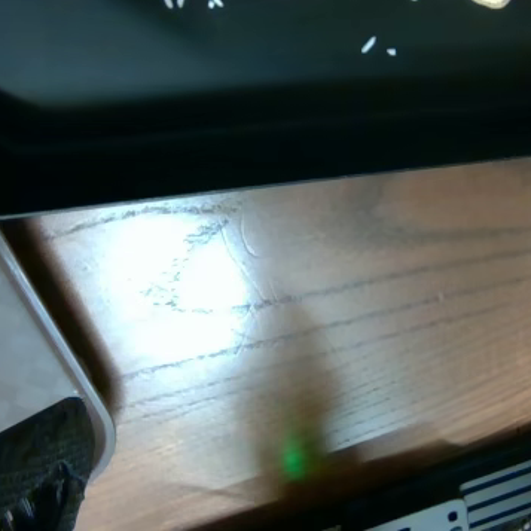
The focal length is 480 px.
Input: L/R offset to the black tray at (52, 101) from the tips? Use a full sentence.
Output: Centering the tool tip on the black tray at (52, 101) calls for a sideways translation of 9.5 cm to the left.
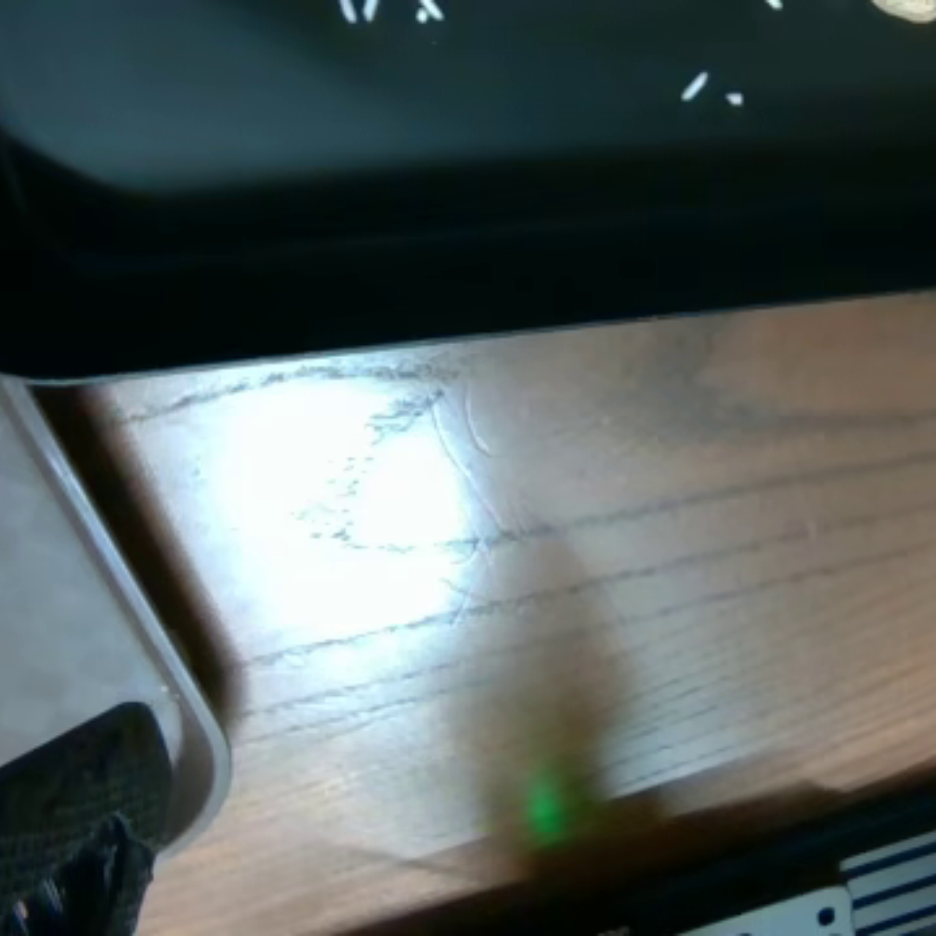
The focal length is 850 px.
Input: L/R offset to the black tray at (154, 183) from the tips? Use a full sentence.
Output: Centering the tool tip on the black tray at (154, 183) calls for a sideways translation of 8.4 cm to the left.
